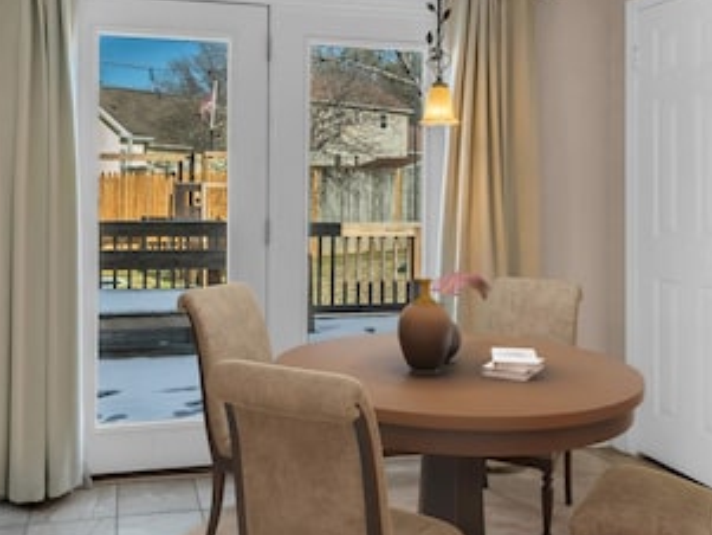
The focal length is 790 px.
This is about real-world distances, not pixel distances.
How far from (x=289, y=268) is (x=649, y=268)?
181 cm

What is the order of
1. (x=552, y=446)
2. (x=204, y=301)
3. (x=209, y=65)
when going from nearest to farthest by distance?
1. (x=552, y=446)
2. (x=204, y=301)
3. (x=209, y=65)

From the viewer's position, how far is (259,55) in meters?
3.71

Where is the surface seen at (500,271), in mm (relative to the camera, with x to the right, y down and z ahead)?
(712, 5, 4023)

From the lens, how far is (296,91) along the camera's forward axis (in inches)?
149

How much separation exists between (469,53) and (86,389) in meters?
2.44

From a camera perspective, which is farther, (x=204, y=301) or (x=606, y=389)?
(x=204, y=301)

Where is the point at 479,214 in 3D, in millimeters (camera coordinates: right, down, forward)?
(604, -275, 3965)

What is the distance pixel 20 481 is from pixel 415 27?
9.18 ft

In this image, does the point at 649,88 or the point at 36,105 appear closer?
the point at 36,105

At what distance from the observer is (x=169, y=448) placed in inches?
149

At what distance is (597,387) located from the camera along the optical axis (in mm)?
2395

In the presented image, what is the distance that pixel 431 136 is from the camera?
4.08 m

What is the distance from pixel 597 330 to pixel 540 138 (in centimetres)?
107

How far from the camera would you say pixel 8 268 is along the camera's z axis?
326cm

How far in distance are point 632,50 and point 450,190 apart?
1.22 metres

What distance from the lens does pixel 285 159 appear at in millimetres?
3797

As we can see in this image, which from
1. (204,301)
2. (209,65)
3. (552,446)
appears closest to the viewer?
(552,446)

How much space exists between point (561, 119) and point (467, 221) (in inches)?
32.4

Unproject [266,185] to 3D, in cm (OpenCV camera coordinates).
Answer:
(-44, -40, 379)

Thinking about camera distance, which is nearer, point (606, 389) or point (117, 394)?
point (606, 389)

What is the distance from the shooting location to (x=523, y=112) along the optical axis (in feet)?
13.2

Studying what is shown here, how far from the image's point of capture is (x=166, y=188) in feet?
11.9
